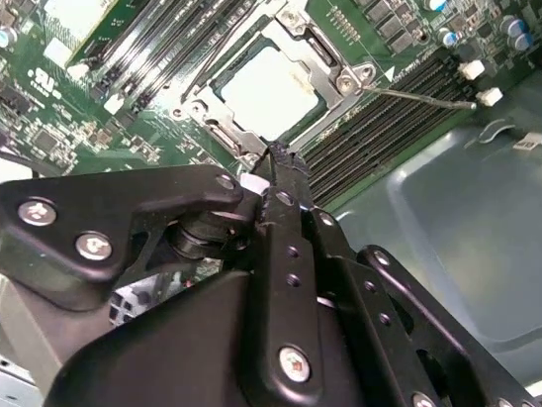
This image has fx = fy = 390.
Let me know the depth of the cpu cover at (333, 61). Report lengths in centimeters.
21.1 centimeters.
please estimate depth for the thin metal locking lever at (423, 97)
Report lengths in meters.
0.220 meters.
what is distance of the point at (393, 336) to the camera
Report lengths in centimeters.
8.1 centimeters.
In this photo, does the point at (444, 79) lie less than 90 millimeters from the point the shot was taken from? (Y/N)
N.
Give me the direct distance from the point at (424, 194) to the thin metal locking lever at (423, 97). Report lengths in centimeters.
5.4 centimeters.
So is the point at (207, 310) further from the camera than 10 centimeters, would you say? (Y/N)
N.
